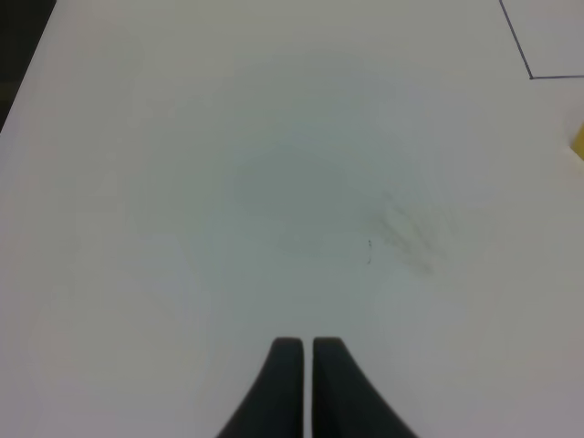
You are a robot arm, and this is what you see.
(1) Where along the depth axis is the point at column 192, row 102, counting from the camera? I need it in inches.
Solution: Roughly 19.5 inches
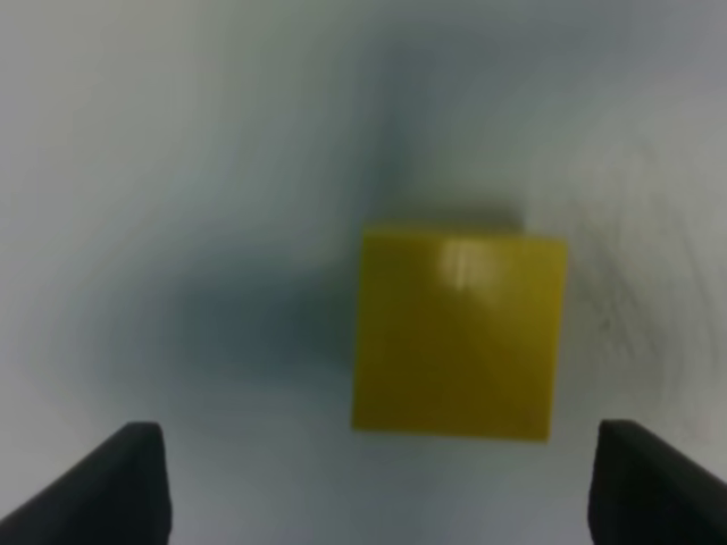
(2) Where along the depth axis is the point at column 253, row 332, counting from the camera? I need it in inches.
Solution: Roughly 7.6 inches
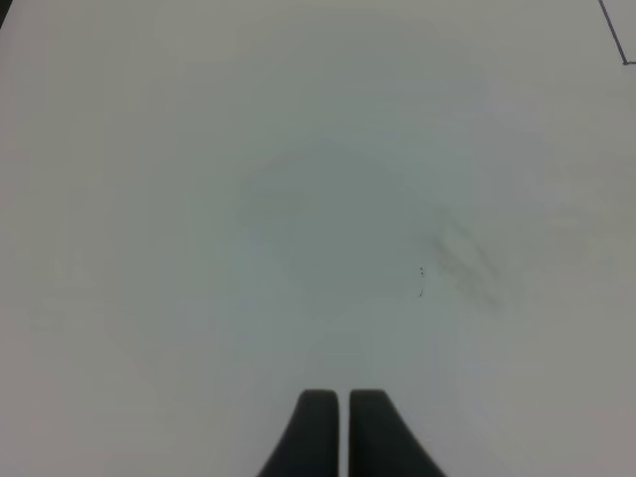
(3) Where along the depth axis is the point at column 78, row 274, counting from the camera? I need it in inches.
Solution: Roughly 16.2 inches
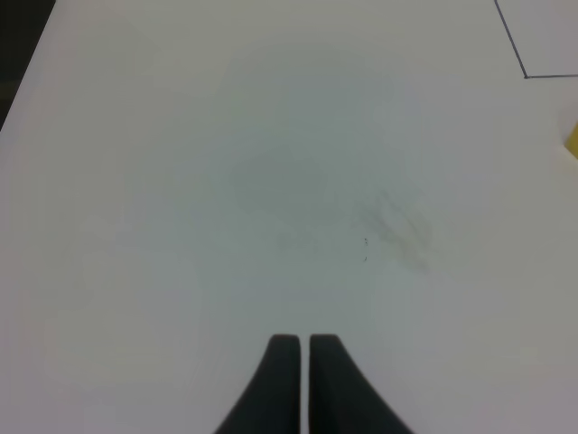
(4) Where along the depth axis is the point at column 480, row 81, counting from the camera? I need it in inches.
Solution: Roughly 19.9 inches
